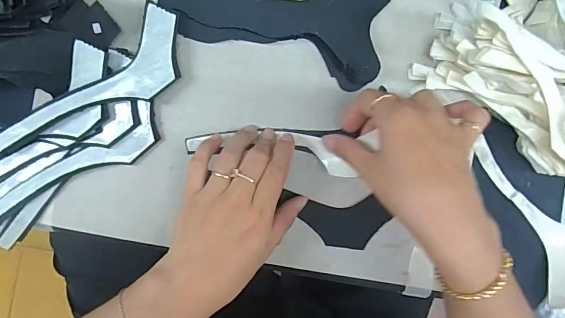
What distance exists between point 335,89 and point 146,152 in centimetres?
17.5

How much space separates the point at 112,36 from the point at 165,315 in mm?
224

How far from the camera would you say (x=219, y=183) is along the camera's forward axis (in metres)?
0.303

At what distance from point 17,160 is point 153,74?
0.446 ft

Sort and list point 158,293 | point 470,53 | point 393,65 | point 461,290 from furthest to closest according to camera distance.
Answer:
point 393,65 → point 470,53 → point 158,293 → point 461,290

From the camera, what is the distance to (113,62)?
0.316 m

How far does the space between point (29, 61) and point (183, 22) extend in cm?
12.4

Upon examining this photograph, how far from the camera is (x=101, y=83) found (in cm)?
31.1

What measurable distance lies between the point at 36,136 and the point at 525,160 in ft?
1.409

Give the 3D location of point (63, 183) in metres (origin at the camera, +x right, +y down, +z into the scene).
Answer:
(-0.189, 0.020, 0.333)

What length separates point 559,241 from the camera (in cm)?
38.1

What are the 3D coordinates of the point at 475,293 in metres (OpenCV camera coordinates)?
(0.118, 0.082, 0.254)

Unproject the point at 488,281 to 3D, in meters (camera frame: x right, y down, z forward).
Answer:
(0.127, 0.075, 0.257)

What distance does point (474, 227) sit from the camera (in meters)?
0.253

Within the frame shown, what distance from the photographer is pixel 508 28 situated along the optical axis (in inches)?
12.10

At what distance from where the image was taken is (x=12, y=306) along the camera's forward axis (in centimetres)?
104.4

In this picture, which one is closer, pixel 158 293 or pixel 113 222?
pixel 158 293

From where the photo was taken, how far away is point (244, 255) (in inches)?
11.67

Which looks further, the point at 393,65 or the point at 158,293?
the point at 393,65

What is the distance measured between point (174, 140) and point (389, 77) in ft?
0.656

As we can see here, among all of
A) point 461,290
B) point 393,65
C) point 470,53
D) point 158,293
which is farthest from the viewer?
point 393,65

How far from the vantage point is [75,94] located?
1.012 feet
